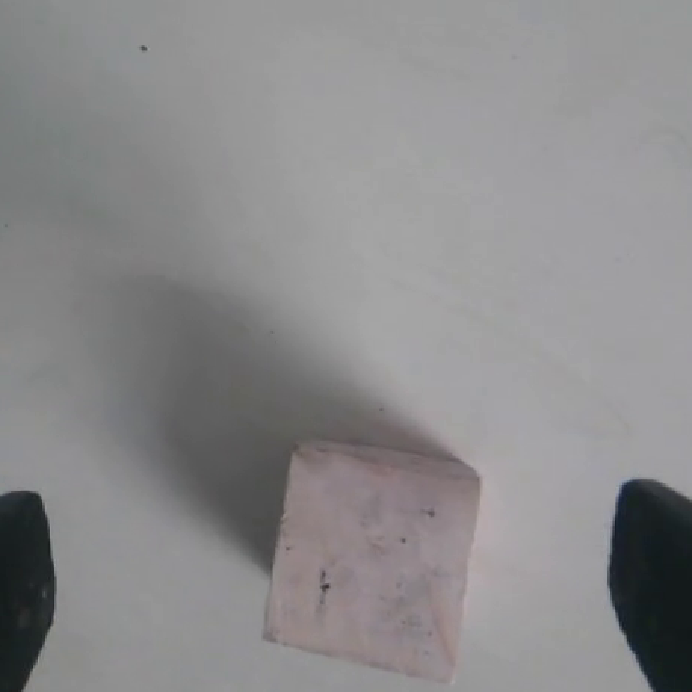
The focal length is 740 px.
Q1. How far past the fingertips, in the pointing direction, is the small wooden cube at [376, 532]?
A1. approximately 0.029 metres

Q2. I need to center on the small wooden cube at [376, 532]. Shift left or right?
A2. right

